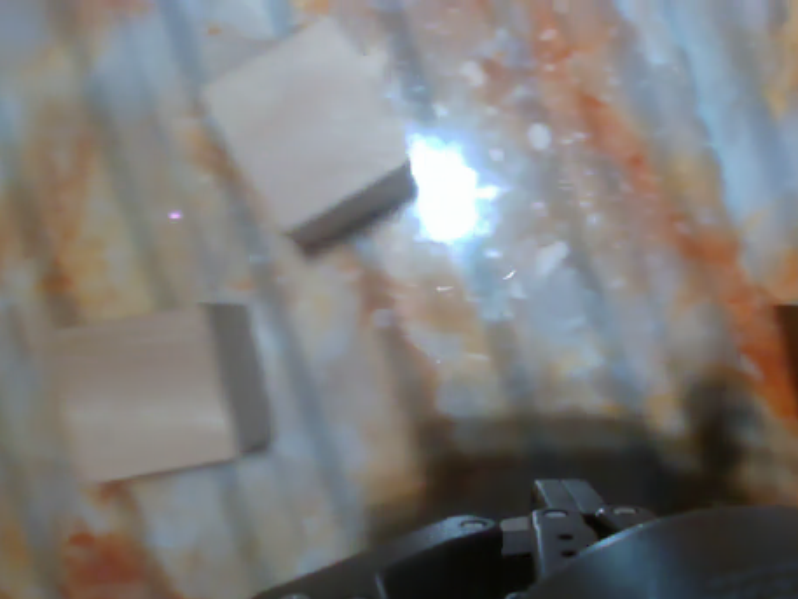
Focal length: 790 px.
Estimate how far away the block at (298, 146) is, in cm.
28.7
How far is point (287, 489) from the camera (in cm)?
35.1
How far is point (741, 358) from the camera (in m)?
0.345
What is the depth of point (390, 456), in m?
0.350
